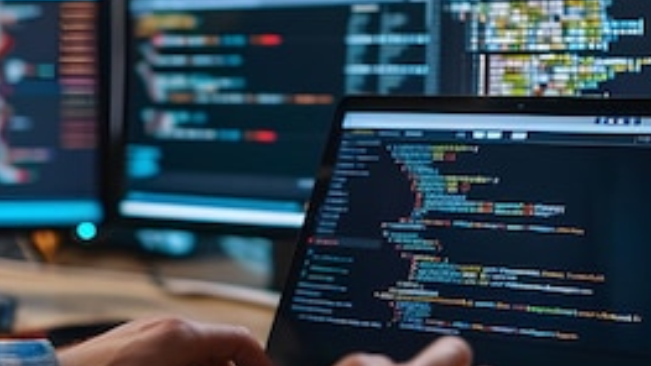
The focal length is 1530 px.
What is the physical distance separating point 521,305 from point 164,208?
0.58m

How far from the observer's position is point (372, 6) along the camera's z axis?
4.53ft

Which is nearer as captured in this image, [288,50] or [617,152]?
[617,152]

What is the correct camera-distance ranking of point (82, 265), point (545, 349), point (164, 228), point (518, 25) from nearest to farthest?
point (545, 349), point (518, 25), point (164, 228), point (82, 265)

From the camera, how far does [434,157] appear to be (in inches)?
44.7

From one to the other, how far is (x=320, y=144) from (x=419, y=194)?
11.3 inches

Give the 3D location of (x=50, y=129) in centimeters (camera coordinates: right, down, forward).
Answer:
(-31, -6, 174)

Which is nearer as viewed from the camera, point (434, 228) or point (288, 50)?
point (434, 228)

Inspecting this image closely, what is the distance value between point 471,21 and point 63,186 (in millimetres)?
626

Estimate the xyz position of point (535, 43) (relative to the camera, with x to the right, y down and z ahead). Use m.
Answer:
(0.17, -0.12, 1.27)

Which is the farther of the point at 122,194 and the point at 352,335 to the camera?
the point at 122,194

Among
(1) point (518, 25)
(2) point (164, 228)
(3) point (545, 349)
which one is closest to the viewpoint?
(3) point (545, 349)

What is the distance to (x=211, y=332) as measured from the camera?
105cm

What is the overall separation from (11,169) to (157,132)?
10.4 inches

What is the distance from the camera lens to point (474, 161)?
1116mm

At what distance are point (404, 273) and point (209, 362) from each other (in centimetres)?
16

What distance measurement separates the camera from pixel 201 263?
1909mm

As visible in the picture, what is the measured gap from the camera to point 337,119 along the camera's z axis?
1216 mm

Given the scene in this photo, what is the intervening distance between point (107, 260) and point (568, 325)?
111 centimetres

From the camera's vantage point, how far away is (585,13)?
4.06 ft

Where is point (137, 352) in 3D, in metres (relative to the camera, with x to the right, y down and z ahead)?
(-0.13, 0.11, 1.03)

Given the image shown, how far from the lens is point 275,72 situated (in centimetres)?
145

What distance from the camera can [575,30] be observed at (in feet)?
4.08
